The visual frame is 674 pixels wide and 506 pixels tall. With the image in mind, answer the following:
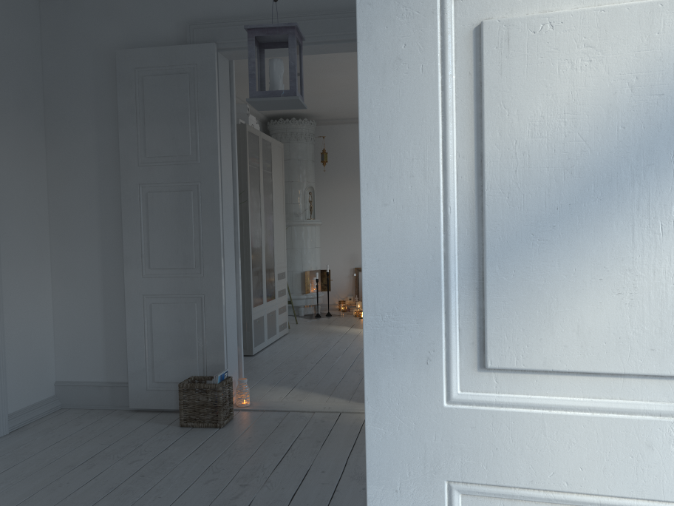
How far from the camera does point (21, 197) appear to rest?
415 centimetres

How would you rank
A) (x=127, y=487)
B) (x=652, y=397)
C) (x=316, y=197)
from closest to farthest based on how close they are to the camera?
1. (x=652, y=397)
2. (x=127, y=487)
3. (x=316, y=197)

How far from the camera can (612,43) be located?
870 millimetres

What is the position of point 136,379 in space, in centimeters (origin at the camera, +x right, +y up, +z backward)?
(-131, -82, -428)

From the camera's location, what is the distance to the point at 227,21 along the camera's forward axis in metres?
4.15

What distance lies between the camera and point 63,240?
4.42 metres

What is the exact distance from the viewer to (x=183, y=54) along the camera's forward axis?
4.15 meters

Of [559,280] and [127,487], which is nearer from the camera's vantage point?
[559,280]

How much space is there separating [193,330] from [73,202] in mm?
1200

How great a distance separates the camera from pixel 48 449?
356 centimetres

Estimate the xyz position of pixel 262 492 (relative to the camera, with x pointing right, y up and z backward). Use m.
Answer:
(-0.33, -1.06, -2.90)

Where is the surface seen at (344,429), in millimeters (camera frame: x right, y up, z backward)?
(41, -1027, -3800)

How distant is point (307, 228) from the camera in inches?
360

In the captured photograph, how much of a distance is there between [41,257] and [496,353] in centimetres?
405

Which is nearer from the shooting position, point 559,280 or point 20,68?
point 559,280

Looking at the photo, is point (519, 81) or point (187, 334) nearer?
point (519, 81)

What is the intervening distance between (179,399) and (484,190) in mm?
3343

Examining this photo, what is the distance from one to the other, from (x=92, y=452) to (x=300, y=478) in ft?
4.01

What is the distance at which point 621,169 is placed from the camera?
0.87 meters

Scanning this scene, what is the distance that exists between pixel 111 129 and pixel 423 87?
379 cm

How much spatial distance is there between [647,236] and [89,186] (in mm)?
4089

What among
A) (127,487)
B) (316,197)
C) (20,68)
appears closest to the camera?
(127,487)

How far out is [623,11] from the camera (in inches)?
34.1
